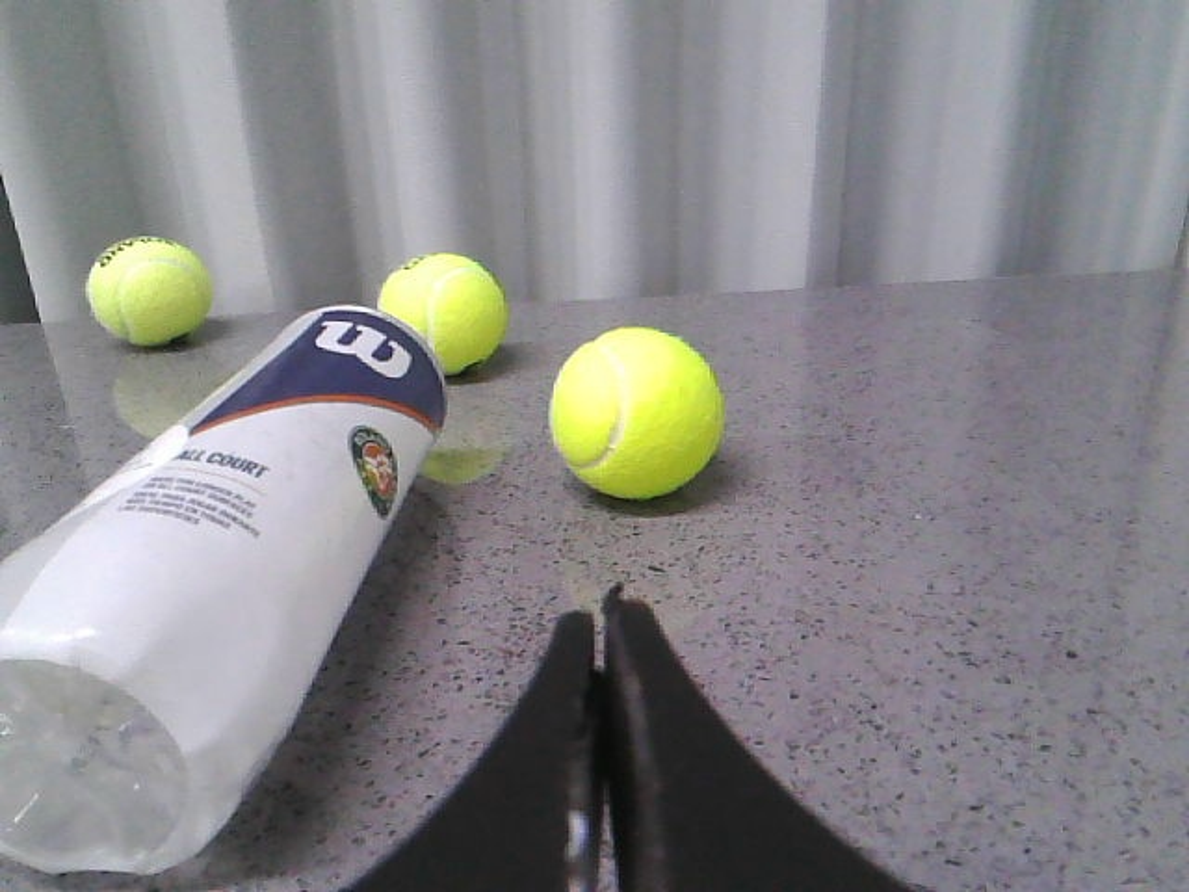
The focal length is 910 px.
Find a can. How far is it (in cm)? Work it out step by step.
Position in the image: (207, 595)
Endpoints: (62, 517), (325, 650)
Span in the image = sqrt((325 - 62)^2 + (650 - 517)^2) = 295 px
Real span ≈ 6.6 cm
Depth = focal length * real span / span in the image = 910 * 6.6 / 295 = 20.4 cm
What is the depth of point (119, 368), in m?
0.52
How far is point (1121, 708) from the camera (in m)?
0.23
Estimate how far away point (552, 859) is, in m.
0.07
